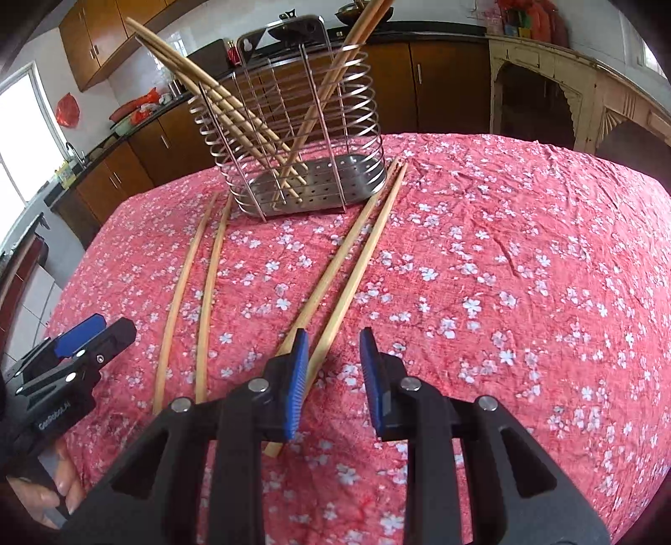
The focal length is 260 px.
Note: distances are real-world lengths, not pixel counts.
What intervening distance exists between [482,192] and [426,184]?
0.054m

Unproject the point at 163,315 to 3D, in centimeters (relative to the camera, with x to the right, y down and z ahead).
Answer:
(-14.8, 3.6, 18.5)

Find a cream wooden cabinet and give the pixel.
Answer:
[545, 84]

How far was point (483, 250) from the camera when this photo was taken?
0.529 ft

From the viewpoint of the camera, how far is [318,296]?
16.2cm

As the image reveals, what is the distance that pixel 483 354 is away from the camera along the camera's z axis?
0.392 feet

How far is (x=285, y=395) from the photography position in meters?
0.076

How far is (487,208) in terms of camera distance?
0.603 ft

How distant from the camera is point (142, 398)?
0.139 metres

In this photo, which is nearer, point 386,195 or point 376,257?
point 376,257

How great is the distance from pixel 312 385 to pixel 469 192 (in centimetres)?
20.0

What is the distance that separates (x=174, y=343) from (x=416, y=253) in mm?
191

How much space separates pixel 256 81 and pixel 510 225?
1366mm

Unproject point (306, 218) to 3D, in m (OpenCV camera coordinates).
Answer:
(-0.024, -0.048, 0.220)

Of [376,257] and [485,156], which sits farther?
[485,156]

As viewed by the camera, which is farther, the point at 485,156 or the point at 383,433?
the point at 485,156

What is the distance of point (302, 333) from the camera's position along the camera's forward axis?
0.114 metres

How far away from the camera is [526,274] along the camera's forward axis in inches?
5.52

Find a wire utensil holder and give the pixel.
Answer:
(302, 138)
